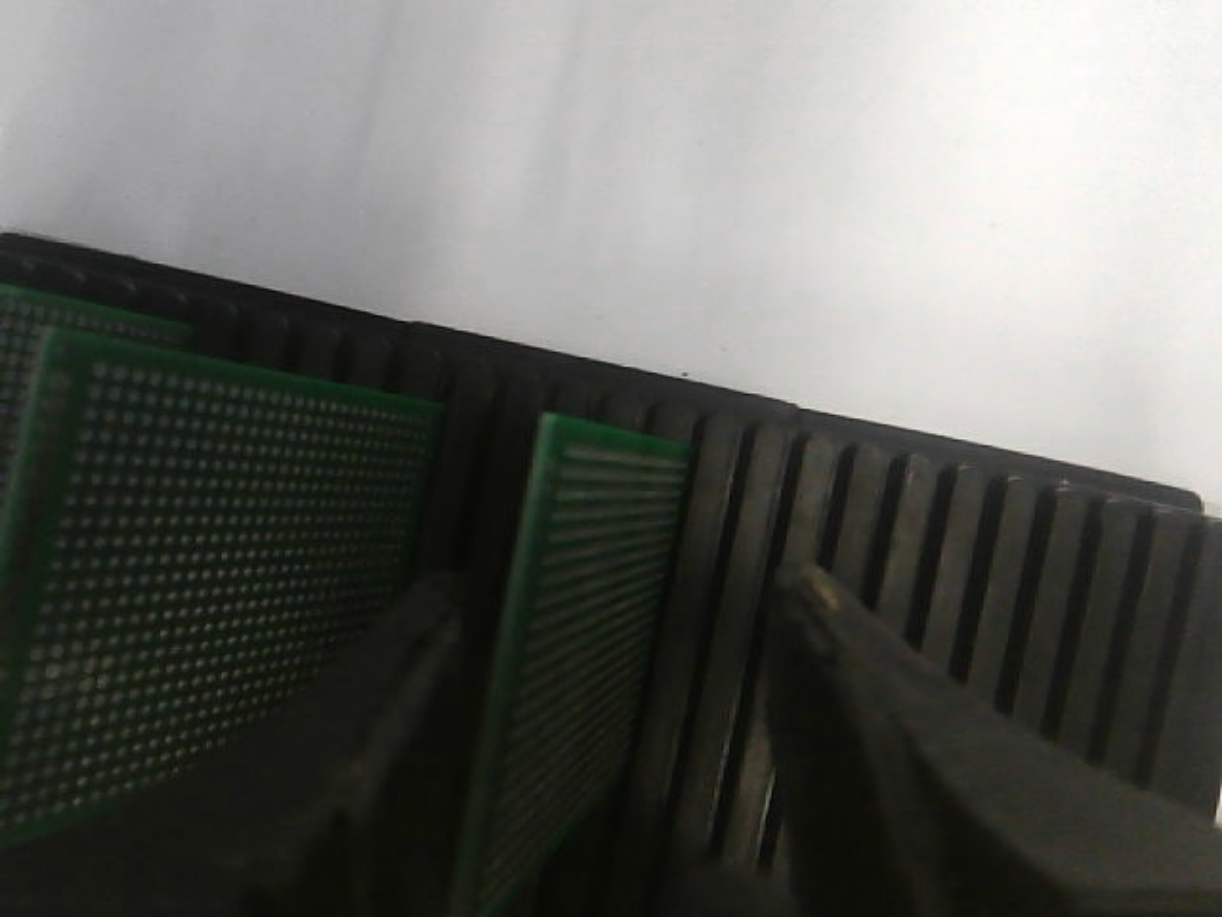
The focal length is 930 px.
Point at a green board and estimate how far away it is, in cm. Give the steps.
Pixel: (604, 491)
Opposite edges: (529, 877), (618, 431)
Span in pixels = sqrt((618 - 529)^2 + (877 - 431)^2) = 455 px
True span: about 6.4 cm
Distance from the camera = focal length * true span / span in pixels = 930 * 6.4 / 455 = 13.1 cm
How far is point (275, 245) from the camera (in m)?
0.21
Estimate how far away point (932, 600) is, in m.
0.17
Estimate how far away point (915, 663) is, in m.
0.09
